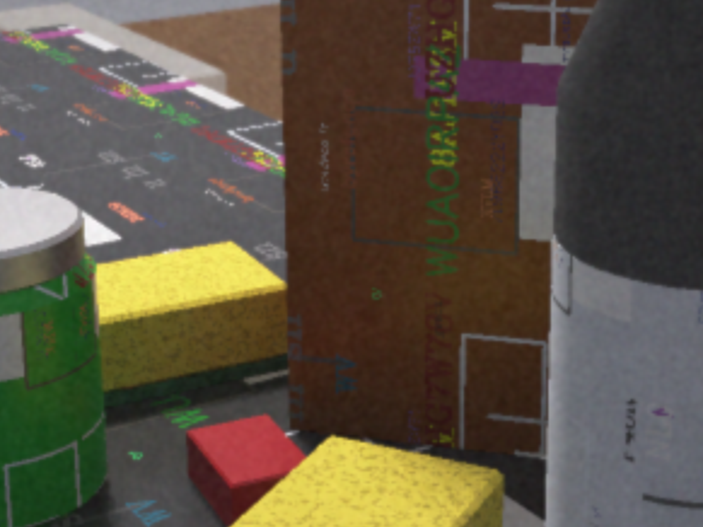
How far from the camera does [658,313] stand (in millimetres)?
387

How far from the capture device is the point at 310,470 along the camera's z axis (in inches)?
22.02

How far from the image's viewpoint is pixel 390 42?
0.595 metres

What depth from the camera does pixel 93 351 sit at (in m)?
0.589

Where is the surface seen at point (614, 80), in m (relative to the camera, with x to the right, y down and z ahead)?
(0.059, -0.041, 0.381)

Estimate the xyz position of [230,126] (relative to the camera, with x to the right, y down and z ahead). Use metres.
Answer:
(-0.074, -0.083, 1.052)

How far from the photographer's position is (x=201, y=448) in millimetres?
606

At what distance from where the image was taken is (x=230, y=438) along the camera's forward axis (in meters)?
0.612

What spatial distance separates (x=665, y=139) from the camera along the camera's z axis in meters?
0.373

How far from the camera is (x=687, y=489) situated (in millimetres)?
399

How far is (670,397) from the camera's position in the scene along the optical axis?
392mm
